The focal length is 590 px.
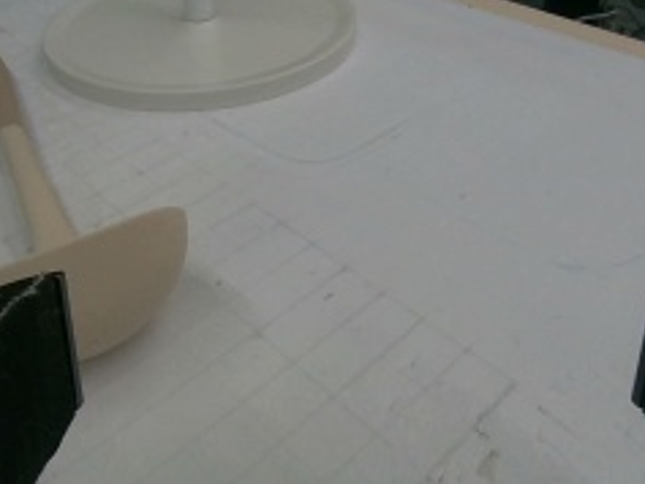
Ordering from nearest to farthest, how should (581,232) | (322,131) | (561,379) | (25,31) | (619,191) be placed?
(561,379) < (581,232) < (619,191) < (322,131) < (25,31)

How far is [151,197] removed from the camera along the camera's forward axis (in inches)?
10.63

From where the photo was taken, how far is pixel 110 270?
18.0cm

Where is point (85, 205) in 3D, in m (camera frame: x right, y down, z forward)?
(-0.108, -0.017, 0.266)

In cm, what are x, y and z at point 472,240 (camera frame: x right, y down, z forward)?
(6.1, 0.0, 24.6)

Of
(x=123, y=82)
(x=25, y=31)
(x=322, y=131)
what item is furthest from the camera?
(x=25, y=31)

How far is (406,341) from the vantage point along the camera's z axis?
206 mm

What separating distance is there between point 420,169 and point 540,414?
13.4 cm

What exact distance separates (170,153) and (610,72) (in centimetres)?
25.6

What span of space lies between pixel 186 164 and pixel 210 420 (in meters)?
0.15

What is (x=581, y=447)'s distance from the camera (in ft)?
0.58

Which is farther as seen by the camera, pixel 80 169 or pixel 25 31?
pixel 25 31

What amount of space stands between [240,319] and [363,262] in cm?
5.5

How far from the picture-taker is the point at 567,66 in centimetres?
36.2

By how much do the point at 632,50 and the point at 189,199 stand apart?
290mm

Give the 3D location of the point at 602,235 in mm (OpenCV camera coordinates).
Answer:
(114, -3, 249)

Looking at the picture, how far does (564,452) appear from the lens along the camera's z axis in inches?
6.89

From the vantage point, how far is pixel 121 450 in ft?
0.57

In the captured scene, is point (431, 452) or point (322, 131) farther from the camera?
point (322, 131)

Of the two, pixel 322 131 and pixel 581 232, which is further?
pixel 322 131

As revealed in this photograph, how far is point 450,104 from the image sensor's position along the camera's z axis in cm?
33.0

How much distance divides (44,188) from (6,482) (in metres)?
0.22

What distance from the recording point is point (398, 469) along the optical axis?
0.560ft
